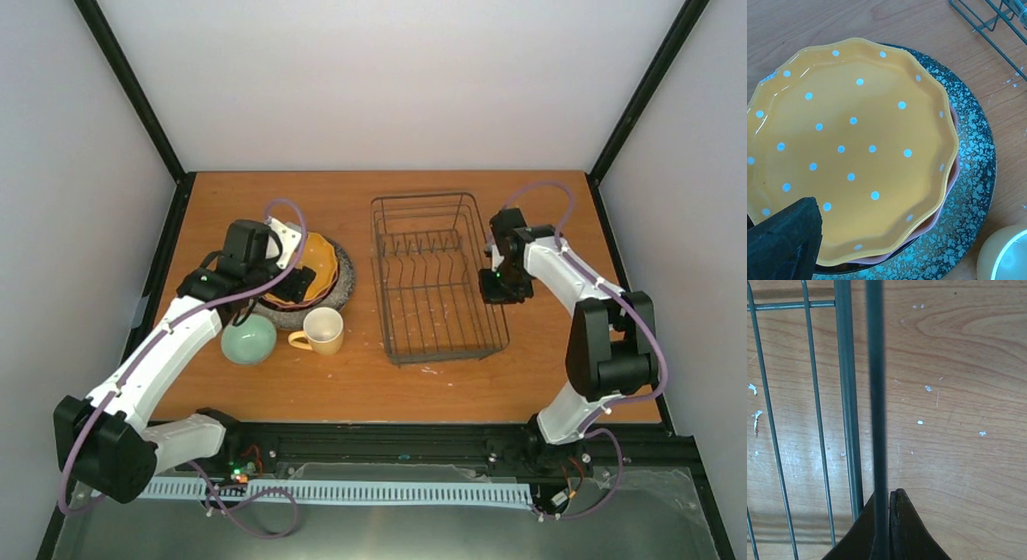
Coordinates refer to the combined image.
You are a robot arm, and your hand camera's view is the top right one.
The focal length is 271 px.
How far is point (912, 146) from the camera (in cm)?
24.3
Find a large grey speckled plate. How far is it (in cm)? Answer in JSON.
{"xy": [976, 156], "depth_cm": 27.9}
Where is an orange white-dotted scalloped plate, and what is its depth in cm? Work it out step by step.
Location: (848, 149)
Opposite edges: (755, 90), (940, 207)
Apparent span = √((940 - 755)² + (207 - 90)²) = 219 px
Physical span ≈ 19.6 cm
Depth = focal length · physical span / apparent span = 271 · 19.6 / 219 = 24.3 cm
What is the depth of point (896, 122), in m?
0.250
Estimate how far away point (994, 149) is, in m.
0.270
